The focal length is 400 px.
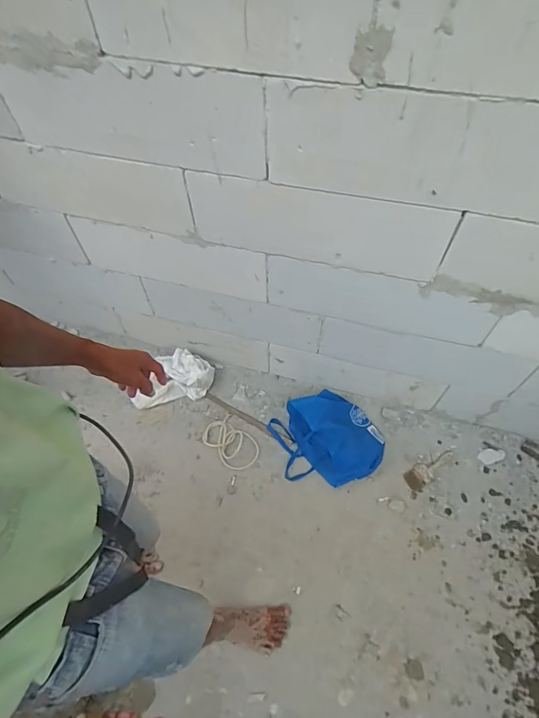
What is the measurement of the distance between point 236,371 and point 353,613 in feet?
2.900

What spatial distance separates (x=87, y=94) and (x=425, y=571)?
149.1 cm

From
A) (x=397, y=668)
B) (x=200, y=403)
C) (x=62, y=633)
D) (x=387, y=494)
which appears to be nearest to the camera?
(x=62, y=633)

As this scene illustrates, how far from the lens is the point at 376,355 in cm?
125.7

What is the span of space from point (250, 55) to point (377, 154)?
0.913 feet

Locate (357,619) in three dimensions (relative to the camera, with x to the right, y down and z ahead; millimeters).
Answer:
(248, 734, 1111)

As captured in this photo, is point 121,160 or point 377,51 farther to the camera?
point 121,160

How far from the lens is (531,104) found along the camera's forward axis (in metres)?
0.608

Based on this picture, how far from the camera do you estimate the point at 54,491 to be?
1.283 ft

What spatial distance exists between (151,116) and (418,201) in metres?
0.569

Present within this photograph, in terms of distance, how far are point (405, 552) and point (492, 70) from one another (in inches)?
46.82

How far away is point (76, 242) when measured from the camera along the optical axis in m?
1.236

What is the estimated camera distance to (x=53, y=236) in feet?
4.066

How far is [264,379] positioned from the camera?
1532 mm

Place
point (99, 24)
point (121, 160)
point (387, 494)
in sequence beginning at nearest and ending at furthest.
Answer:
point (99, 24), point (121, 160), point (387, 494)

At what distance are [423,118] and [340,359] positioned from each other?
0.783 m

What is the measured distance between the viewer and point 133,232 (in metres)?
1.120

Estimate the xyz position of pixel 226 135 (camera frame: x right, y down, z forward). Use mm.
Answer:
(-87, -453, 802)

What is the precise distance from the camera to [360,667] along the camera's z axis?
105.3cm

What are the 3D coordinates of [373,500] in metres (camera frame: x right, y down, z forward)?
(0.337, 0.458, 1.274)

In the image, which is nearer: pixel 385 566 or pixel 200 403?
pixel 385 566

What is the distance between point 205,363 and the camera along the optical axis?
1479 millimetres

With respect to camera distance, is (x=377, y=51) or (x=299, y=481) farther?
(x=299, y=481)
